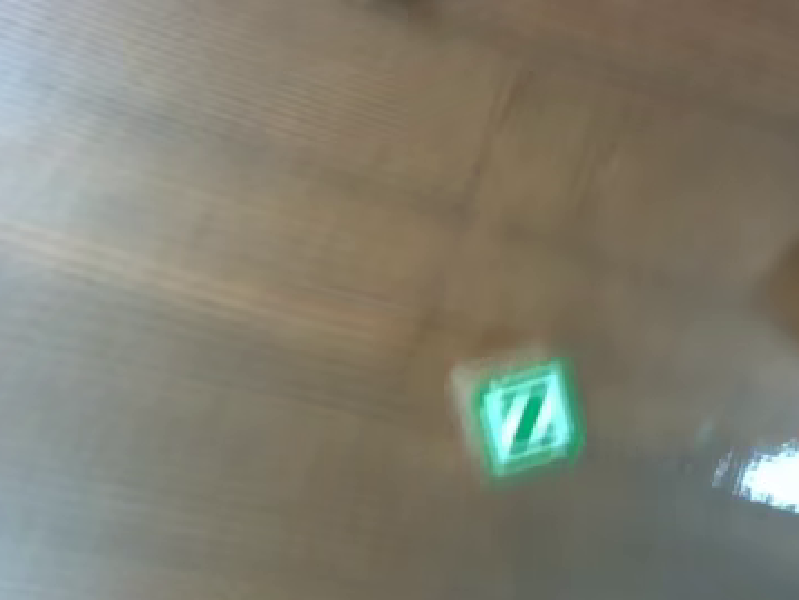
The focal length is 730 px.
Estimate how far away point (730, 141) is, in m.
0.23
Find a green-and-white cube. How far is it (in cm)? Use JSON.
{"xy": [525, 424], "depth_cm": 21.3}
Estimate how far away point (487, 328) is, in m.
0.24
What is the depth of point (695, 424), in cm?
25.3
